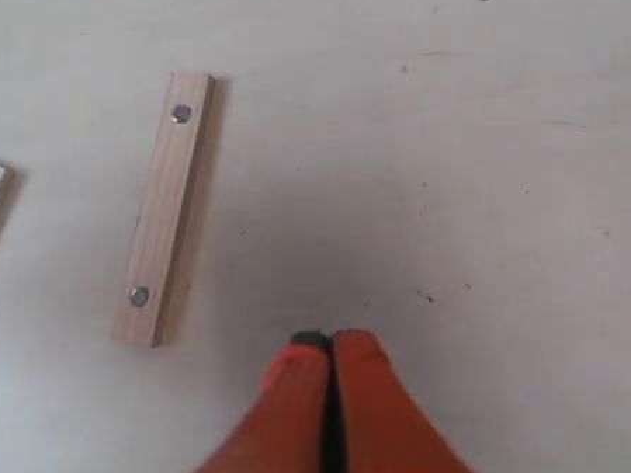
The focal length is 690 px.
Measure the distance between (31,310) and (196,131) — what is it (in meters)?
0.10

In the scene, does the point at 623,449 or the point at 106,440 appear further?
the point at 106,440

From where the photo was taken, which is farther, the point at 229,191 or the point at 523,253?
the point at 229,191

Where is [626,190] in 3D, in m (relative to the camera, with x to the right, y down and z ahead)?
(0.107, -0.016, 0.237)

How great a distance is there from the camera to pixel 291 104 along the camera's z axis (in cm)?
27.5

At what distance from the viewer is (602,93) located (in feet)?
0.80

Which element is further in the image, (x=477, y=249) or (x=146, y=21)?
(x=146, y=21)

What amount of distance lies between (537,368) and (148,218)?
6.15 inches

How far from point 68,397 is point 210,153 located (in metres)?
0.11

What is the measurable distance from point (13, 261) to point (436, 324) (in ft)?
0.58

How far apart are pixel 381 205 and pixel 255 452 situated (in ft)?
0.61

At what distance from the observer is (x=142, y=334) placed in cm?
26.9

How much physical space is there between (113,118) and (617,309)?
0.690 ft

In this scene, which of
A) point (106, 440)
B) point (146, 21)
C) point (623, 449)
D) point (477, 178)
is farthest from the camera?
point (146, 21)

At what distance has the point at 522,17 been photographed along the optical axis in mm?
256

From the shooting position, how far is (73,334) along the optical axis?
0.28 m

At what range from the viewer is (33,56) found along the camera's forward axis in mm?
310

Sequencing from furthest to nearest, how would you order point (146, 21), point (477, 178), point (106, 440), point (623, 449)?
point (146, 21), point (106, 440), point (477, 178), point (623, 449)

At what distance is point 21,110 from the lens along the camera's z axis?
0.31 m

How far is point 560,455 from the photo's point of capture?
0.755 feet

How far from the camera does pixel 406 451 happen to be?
0.08 metres

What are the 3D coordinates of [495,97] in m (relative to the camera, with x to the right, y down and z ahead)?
(0.067, -0.052, 0.254)

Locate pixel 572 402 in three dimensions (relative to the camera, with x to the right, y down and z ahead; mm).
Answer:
(85, 55, 231)
